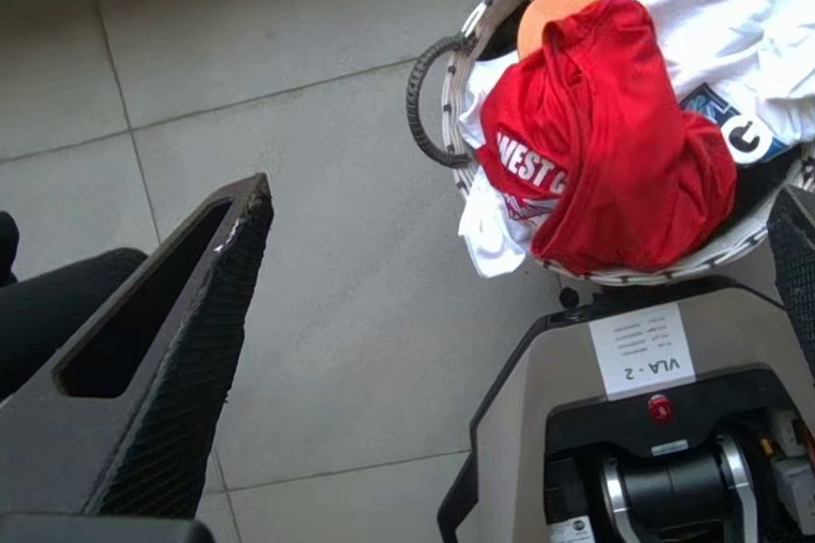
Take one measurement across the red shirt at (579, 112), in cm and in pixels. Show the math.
Actual size ≈ 27.9 cm
Endpoints: (525, 18), (668, 265)
Apparent size = √((668 − 525)² + (265 − 18)²) = 285 px
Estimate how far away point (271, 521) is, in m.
1.170
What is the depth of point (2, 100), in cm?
115.0
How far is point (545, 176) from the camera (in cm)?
65.1
